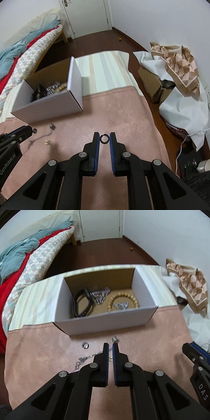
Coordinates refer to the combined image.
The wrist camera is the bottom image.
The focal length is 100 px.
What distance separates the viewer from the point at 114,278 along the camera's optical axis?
23.8 centimetres

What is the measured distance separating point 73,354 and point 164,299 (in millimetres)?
277

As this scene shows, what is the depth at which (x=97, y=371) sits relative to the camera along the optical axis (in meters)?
0.069

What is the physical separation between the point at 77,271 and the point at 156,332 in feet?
1.082

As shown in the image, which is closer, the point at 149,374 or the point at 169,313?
the point at 149,374

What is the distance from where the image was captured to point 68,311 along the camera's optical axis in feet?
0.740

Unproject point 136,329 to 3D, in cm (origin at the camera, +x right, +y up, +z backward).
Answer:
(7.1, -3.3, -20.9)

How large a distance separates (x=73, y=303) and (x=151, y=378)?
0.219 meters

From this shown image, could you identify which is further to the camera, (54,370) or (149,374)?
(54,370)

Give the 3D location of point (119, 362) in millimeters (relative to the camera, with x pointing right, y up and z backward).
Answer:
(12, -41, -78)

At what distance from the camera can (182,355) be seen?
0.539 feet

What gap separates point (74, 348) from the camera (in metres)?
0.196

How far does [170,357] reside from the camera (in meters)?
0.168

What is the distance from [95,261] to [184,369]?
138.1 cm

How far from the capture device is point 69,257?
4.412ft

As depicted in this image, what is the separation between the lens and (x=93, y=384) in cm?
5.9

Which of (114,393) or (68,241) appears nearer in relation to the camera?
(114,393)

